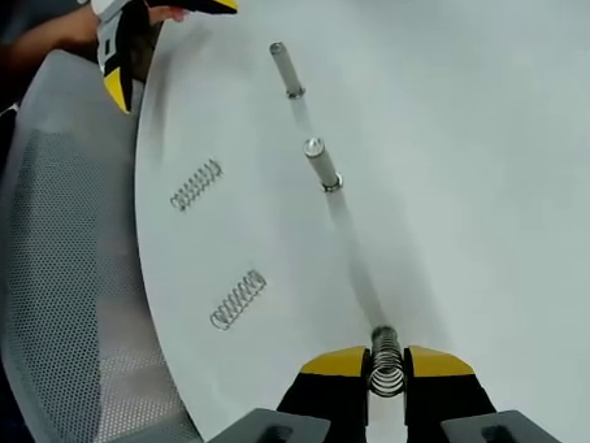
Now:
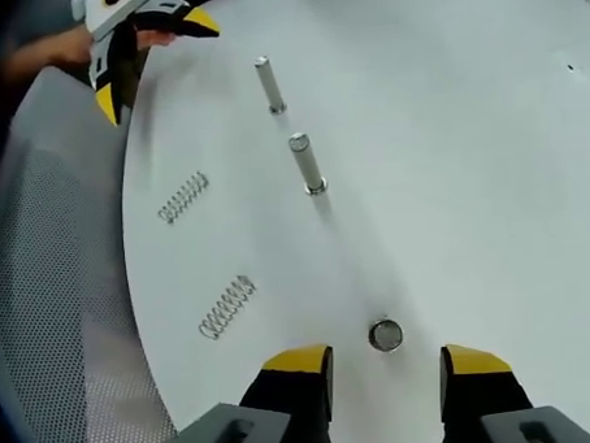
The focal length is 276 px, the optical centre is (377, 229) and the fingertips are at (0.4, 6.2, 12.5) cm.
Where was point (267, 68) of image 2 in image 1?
[283, 54]
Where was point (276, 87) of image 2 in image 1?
[293, 72]
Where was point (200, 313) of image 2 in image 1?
[212, 304]
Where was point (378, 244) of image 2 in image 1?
[389, 248]
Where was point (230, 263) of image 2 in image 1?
[241, 255]
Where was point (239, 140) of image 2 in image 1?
[254, 126]
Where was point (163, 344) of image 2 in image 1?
[174, 331]
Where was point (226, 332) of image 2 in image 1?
[237, 324]
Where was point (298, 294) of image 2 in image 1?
[308, 293]
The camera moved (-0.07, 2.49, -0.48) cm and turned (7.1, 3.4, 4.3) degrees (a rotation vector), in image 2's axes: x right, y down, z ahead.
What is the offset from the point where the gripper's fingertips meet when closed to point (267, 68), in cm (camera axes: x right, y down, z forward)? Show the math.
Same point in image 1: (283, 54)
Lens distortion: significant, but it mostly cancels in the depth
Without the rotation = (283, 54) rotated by (-7.1, -3.4, -4.3) degrees = (260, 103)
Parallax in y = 103 - 68 = 35 px
Pixels from centre = 103 - 229 = -126 px
Depth = (focal length * move down - pixels from centre * move ahead) / parallax = (276 * 2.49 - (-126) * (-0.48)) / 35 = (687.24 - 60.48) / 35 = 626.76 / 35 = 17.9 cm
Right of the camera ~ -8.7 cm
Down from the camera ~ -12.8 cm
Offset = (right, down, depth) - fingertips = (-8.7, -12.8, 17.9) - (0.4, 6.2, 12.5) = (-9.1, -19.0, 5.4) cm
Between the fingers? no
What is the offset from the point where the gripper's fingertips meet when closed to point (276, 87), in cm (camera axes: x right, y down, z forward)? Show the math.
Same point in image 1: (293, 72)
Lens distortion: significant, but it mostly cancels in the depth
Without the rotation = (293, 72) rotated by (-7.1, -3.4, -4.3) degrees = (270, 119)
Parallax in y = 119 - 87 = 32 px
Pixels from centre = 119 - 229 = -110 px
Depth = (focal length * move down - pixels from centre * move ahead) / parallax = (276 * 2.49 - (-110) * (-0.48)) / 32 = (687.24 - 52.8) / 32 = 634.44 / 32 = 19.8 cm
Right of the camera ~ -8.4 cm
Down from the camera ~ -11.9 cm
Offset = (right, down, depth) - fingertips = (-8.4, -11.9, 19.8) - (0.4, 6.2, 12.5) = (-8.8, -18.1, 7.3) cm
Between the fingers? no
